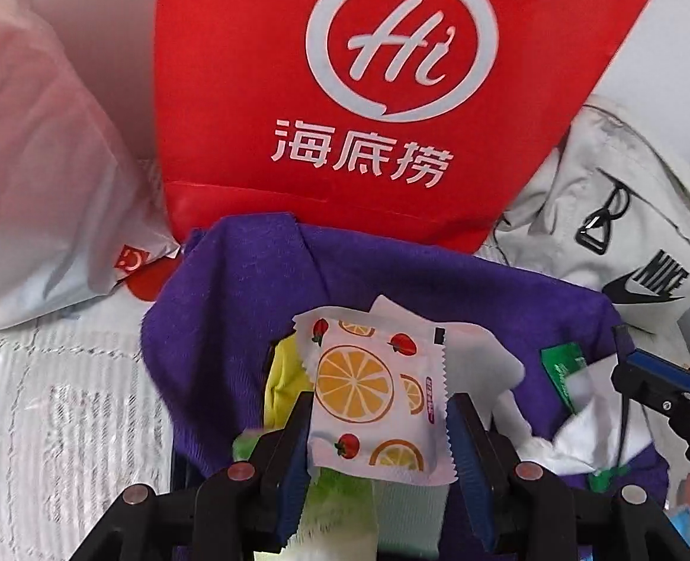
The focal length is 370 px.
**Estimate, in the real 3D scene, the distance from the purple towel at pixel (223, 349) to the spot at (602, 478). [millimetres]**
~283 millimetres

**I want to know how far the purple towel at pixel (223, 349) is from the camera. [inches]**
~7.2 inches

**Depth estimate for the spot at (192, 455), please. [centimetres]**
~13.2 centimetres

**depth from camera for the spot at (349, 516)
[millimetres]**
~122 millimetres

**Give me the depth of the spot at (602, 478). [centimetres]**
~19.5 centimetres

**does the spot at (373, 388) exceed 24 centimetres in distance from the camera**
no

